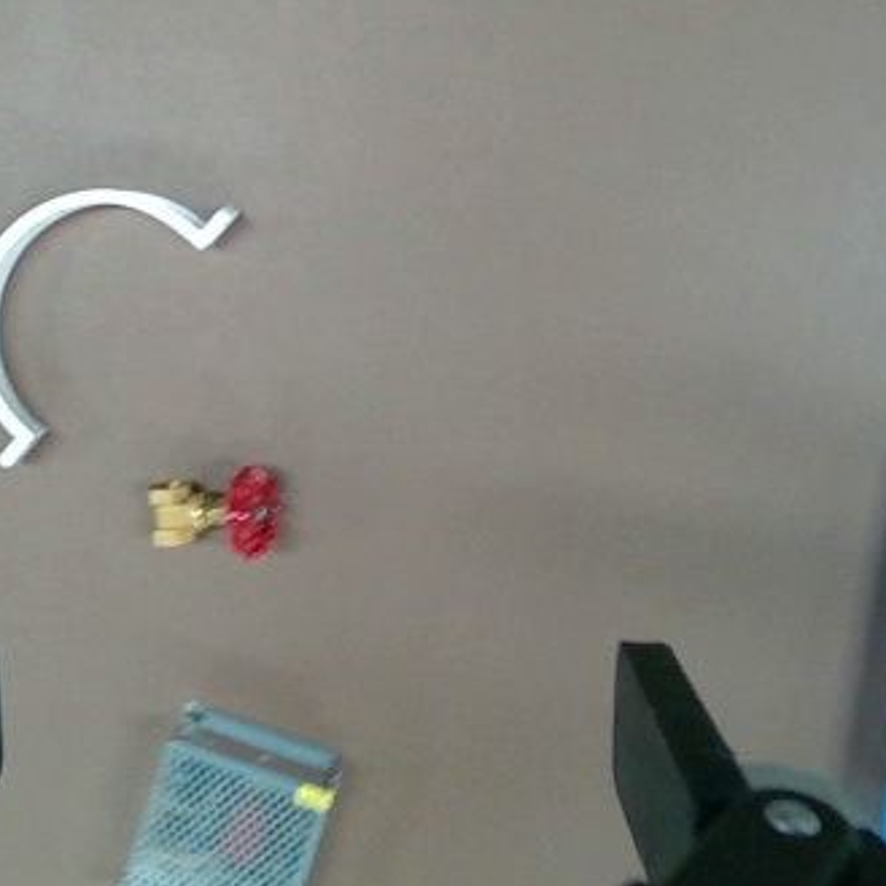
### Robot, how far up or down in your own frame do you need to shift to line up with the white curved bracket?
Go 0.065 m up.

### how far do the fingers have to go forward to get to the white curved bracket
Around 0.436 m to go.

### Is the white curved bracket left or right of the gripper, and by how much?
Roughly 0.089 m to the left for the white curved bracket.

